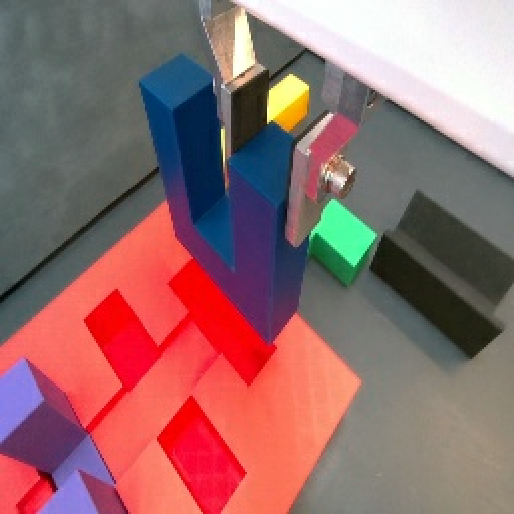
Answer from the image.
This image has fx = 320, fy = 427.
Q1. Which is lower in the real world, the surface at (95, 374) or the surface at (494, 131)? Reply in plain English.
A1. It's the surface at (95, 374).

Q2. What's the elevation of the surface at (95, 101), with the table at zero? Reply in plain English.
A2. Its height is 0.073 metres.

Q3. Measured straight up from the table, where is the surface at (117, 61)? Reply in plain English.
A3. Its height is 0.089 metres.

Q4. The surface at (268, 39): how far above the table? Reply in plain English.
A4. It's 0.038 metres up.

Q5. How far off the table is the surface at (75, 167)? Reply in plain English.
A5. Its height is 0.044 metres.

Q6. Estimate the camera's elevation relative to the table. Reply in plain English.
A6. The camera is at 0.295 metres.

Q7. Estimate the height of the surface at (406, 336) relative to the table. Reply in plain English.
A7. It's 0.000 metres up.

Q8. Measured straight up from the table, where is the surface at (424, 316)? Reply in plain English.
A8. Its height is 0.000 metres.

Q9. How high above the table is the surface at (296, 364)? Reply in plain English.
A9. It's 0.052 metres up.

